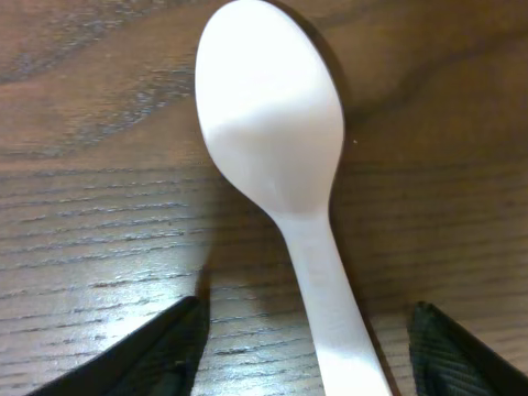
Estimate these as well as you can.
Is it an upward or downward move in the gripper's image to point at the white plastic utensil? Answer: up
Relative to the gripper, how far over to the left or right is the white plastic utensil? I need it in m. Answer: 0.009 m to the left
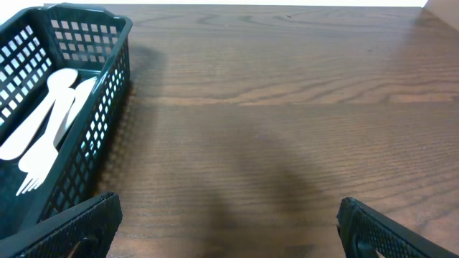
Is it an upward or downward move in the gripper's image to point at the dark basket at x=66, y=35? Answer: up
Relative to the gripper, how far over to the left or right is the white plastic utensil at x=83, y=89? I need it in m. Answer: 0.196 m to the left
